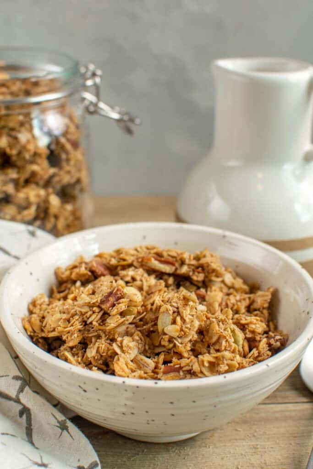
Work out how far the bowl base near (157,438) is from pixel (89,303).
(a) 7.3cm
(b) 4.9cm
a
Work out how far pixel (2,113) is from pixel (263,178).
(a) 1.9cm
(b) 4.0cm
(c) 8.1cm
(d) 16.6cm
d
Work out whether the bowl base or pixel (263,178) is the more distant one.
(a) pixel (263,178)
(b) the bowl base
a
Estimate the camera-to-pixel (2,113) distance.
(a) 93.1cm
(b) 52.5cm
b
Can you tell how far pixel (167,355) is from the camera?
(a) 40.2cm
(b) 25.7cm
a
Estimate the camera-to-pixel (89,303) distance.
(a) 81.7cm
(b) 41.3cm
b
